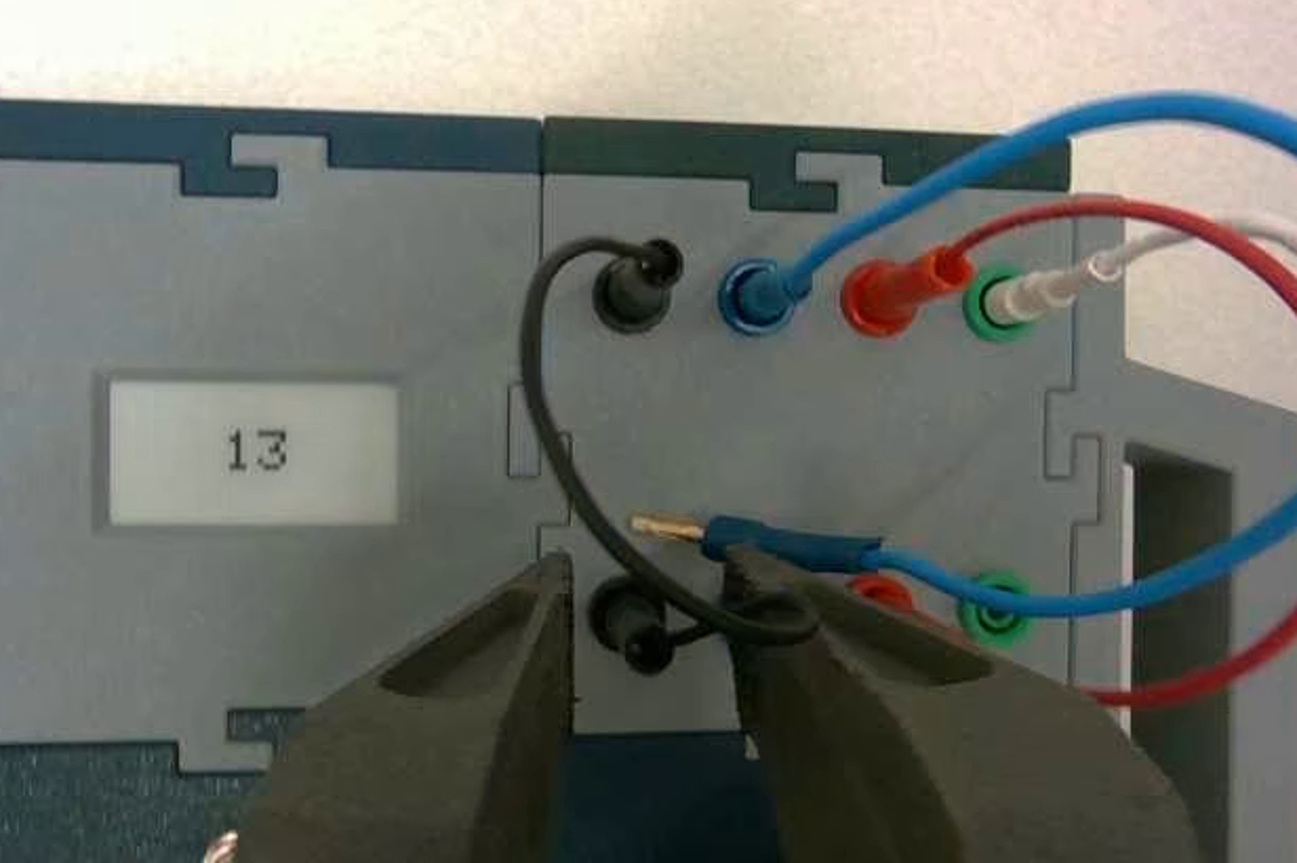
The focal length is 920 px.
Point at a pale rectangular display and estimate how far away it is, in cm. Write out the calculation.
Location: (234, 455)
Edges: (108, 453), (396, 453)
Size in pixels = 396 - 108 = 288 px
Physical size ~ 4.9 cm
Depth = focal length * physical size / size in pixels = 920 * 4.9 / 288 = 15.7 cm
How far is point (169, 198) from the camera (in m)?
0.156
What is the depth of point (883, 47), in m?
0.256
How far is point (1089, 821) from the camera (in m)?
0.070
